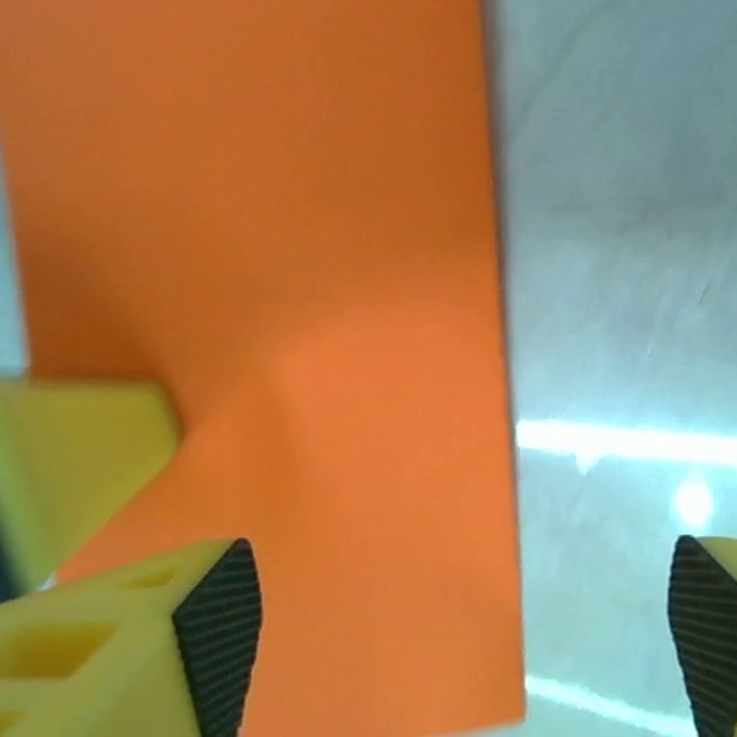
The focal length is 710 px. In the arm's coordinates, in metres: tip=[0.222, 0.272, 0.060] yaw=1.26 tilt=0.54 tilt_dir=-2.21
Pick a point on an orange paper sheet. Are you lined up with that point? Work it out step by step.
Orange paper sheet: pixel (233, 58)
Where the gripper would land: (603, 409)
Gap right in the image: about -0.083 m
Gap up in the image: about 0.068 m
Image right, in the arm's axes = (cos(yaw), sin(yaw)) = (cos(1.26), sin(1.26)) = (0.306, 0.952)
Image up, in the arm's axes = (-sin(yaw), cos(yaw)) = (-0.952, 0.306)
Move = gap right * image right + gap up * image up = -0.083 * (0.306, 0.952) + 0.068 * (-0.952, 0.306) = (-0.090, -0.058) m
Target = tip + move = (0.222, 0.272) + (-0.090, -0.058) = (0.132, 0.214) m
Distance to move = sqrt((-0.090)^2 + (-0.058)^2) = 0.107 m
Lined up (within 0.02 m)? 0.107 >= 0.02, so no
